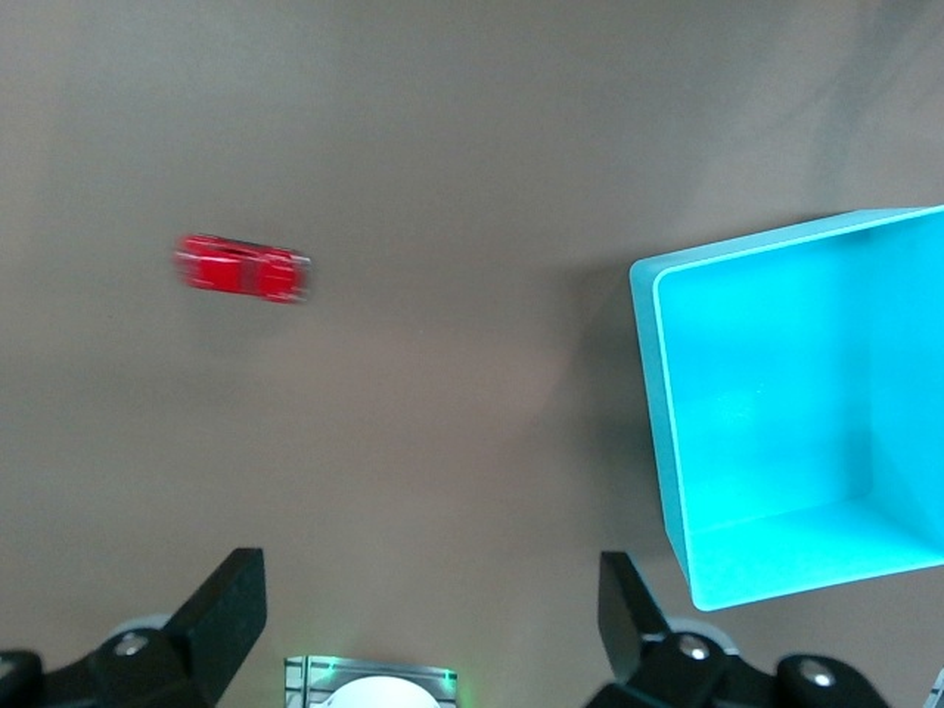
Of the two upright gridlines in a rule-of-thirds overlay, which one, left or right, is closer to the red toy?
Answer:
Left
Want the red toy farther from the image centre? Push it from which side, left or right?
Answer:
Right
